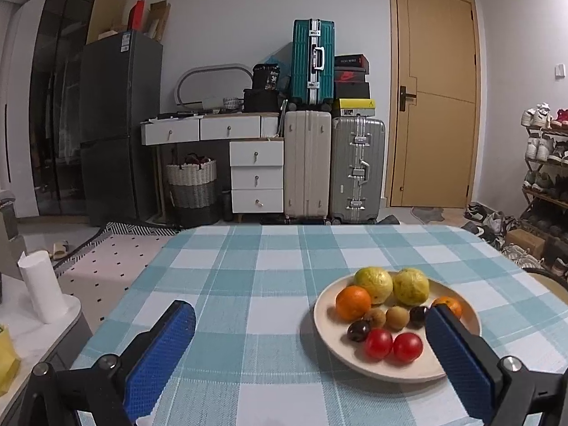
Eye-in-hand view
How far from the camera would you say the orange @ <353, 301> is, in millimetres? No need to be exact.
about 301 millimeters
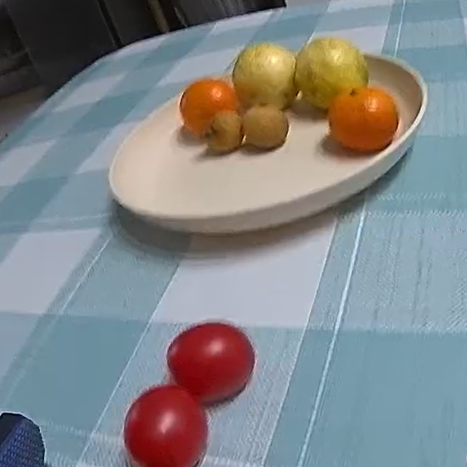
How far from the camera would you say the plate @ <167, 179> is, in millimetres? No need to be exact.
about 329 millimeters
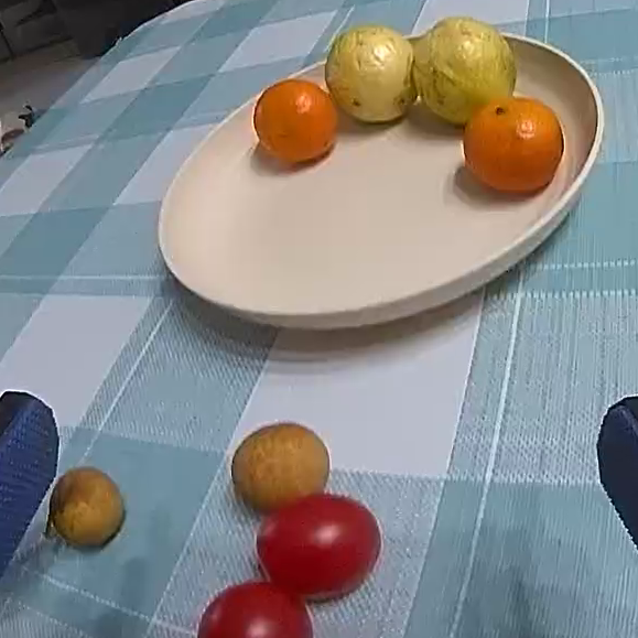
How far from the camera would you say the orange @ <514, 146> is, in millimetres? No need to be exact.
about 245 millimeters
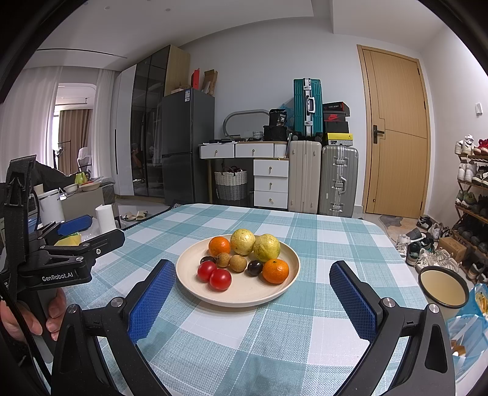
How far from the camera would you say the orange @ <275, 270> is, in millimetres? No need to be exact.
about 255 millimeters
